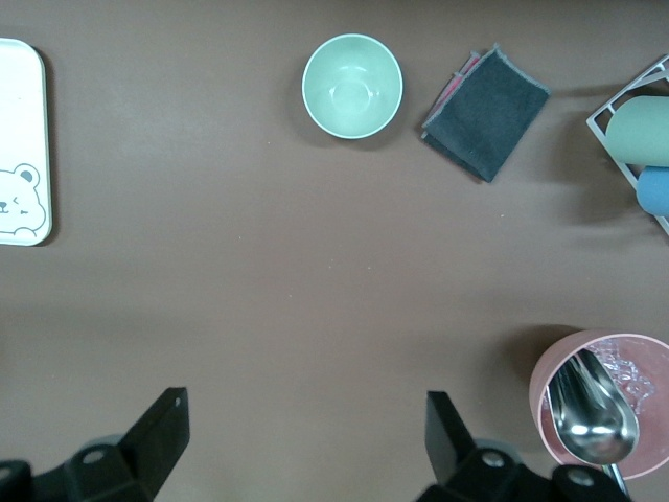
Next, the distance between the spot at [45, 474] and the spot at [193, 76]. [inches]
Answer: 20.8 inches
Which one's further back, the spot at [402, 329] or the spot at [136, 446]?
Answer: the spot at [402, 329]
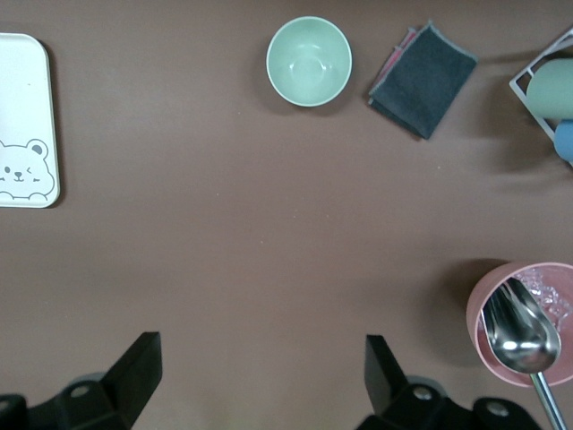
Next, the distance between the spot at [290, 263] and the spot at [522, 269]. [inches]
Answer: 13.8 inches
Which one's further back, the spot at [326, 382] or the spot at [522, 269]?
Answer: the spot at [326, 382]
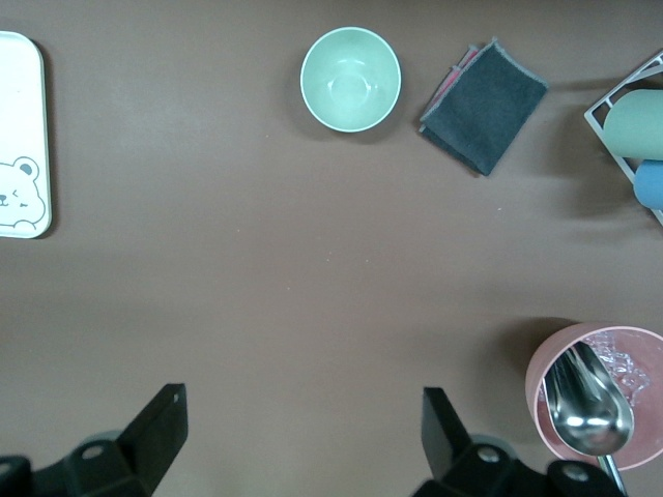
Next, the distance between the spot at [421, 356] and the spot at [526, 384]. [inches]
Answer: 5.8 inches
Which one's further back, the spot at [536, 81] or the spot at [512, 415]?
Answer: the spot at [512, 415]
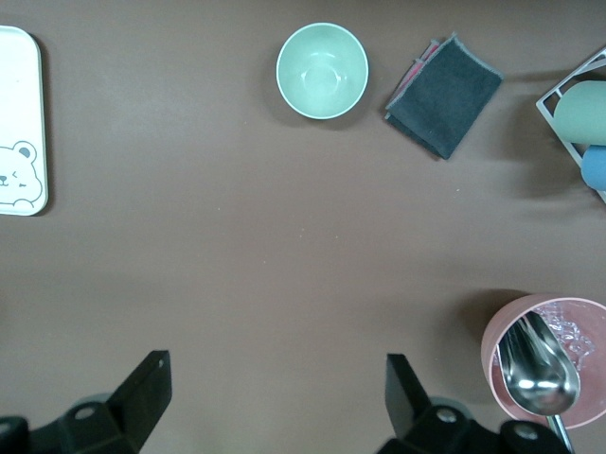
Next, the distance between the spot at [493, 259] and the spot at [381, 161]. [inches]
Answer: 9.4 inches
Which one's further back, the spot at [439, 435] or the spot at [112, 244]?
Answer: the spot at [112, 244]
